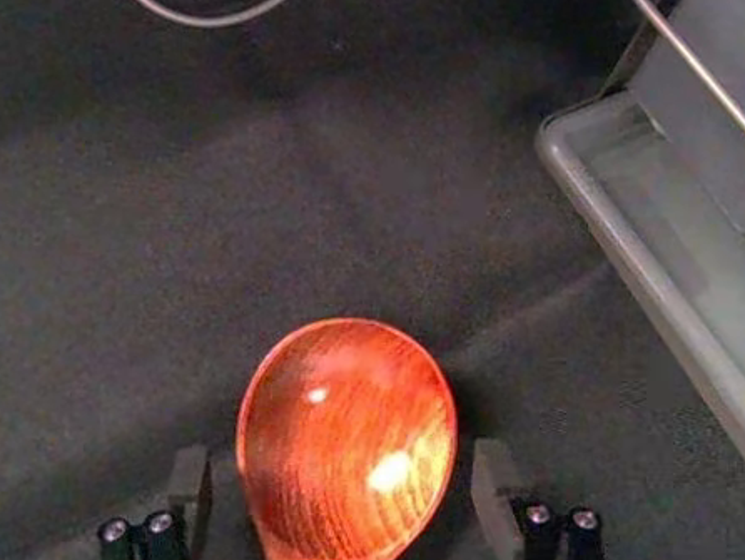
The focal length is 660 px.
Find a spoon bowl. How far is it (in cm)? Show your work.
Position in the image: (349, 438)
Opposite edges: (242, 483), (456, 427)
Size in the image = sqrt((456 - 242)**2 + (483 - 427)**2) = 221 px
Real size ~ 6.2 cm
Depth = focal length * real size / size in the image = 660 * 6.2 / 221 = 18.5 cm
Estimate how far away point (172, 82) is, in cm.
26.9
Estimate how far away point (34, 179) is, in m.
0.252
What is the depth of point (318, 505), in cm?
18.5
